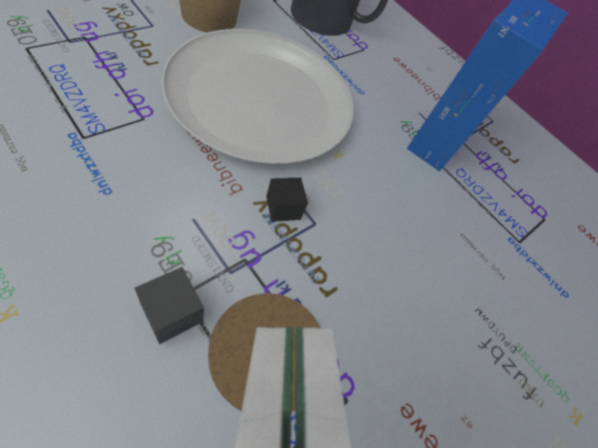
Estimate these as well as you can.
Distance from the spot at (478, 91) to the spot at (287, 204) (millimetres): 210 mm
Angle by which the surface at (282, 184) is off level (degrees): 0 degrees
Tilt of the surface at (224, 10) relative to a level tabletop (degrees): 84 degrees
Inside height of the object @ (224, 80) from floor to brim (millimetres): 14 mm
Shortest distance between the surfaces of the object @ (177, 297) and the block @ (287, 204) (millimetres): 96 mm
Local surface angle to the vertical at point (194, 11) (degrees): 7 degrees
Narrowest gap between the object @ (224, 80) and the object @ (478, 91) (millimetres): 73 mm
